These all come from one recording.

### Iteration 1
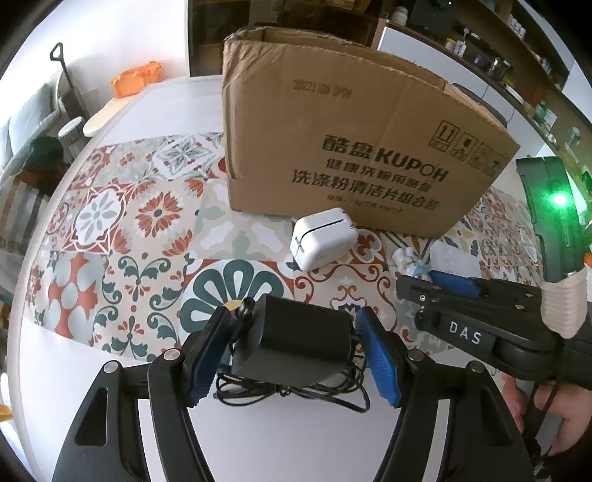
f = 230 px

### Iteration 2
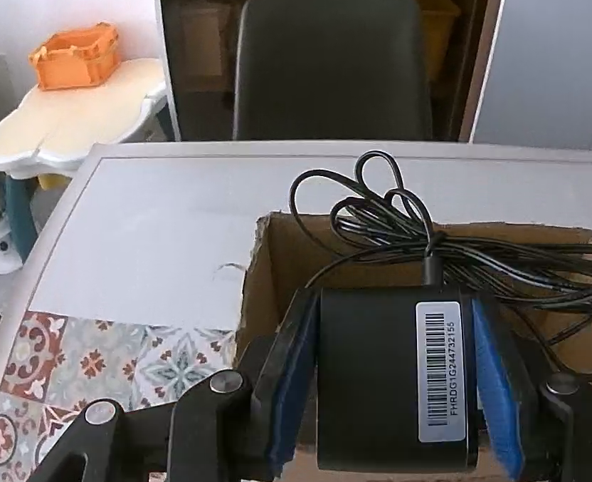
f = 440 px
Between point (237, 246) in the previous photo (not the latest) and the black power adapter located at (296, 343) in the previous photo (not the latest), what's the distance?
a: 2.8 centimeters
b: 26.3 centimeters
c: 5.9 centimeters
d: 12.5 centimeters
d
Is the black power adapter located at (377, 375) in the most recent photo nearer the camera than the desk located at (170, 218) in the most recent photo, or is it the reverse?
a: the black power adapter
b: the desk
a
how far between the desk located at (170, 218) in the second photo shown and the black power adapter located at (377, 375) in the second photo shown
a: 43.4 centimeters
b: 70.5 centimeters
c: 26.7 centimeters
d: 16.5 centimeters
a
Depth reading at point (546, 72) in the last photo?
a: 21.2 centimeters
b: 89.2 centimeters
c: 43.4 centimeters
b
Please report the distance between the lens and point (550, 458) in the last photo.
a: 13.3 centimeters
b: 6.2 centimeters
b
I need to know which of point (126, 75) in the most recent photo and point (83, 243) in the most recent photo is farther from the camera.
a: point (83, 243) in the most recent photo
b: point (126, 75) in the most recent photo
b
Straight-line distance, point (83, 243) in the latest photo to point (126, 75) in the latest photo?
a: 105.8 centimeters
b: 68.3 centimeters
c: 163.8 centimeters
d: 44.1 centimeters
a
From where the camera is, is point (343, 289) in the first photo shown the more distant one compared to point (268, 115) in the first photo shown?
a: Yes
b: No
a
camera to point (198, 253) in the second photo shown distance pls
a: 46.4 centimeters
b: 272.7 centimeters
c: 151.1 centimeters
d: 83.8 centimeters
a
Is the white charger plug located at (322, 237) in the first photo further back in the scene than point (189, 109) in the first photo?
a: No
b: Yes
a
